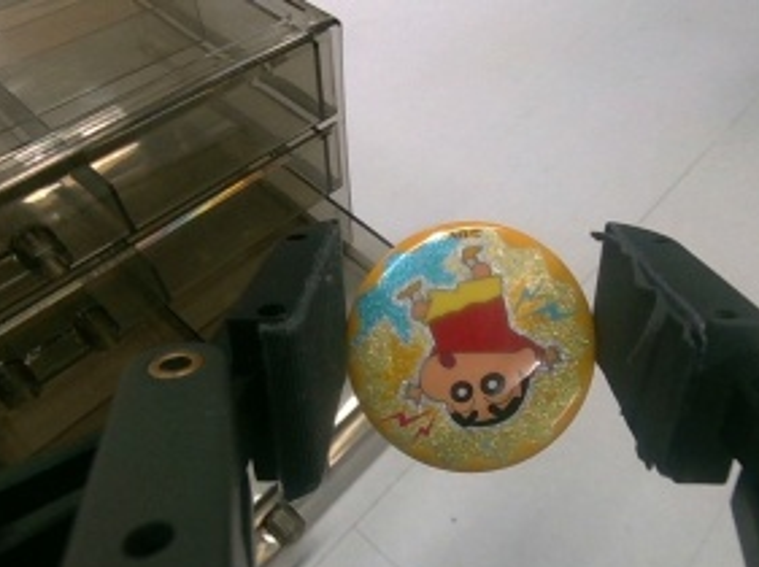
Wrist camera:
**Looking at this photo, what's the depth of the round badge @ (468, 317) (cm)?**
About 9.4cm.

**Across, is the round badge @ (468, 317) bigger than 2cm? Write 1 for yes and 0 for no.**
1

